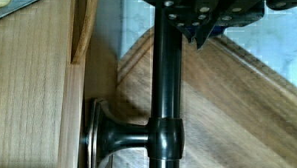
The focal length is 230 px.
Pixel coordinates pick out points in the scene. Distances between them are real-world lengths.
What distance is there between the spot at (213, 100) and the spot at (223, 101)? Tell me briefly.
Looks like 9mm.
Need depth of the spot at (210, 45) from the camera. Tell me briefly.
The spot at (210, 45) sits about 233mm away.
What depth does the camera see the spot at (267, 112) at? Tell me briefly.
The spot at (267, 112) sits about 221mm away.
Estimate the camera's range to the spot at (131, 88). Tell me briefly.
Maybe 235mm.
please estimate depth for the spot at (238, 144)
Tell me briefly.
I'd estimate 221mm.
